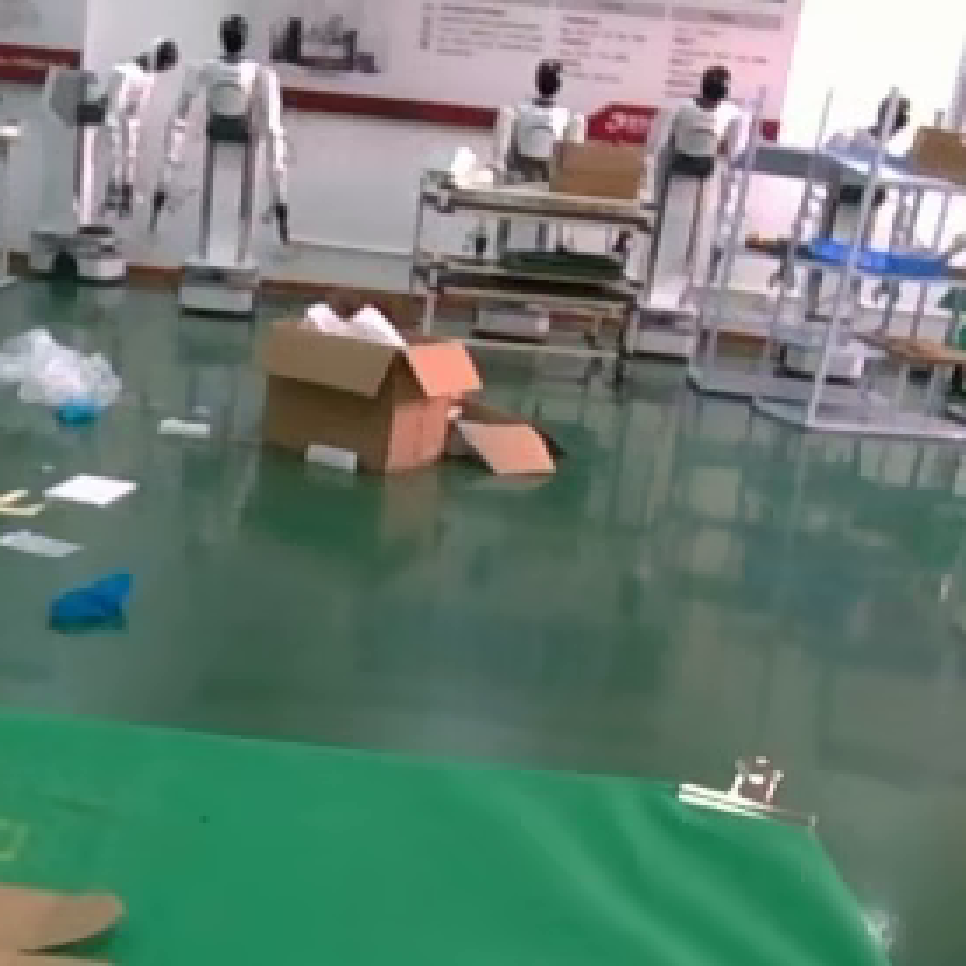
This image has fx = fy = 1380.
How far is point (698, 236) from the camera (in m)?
6.406
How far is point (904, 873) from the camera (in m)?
2.359
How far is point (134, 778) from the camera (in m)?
0.755
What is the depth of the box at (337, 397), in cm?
470.7
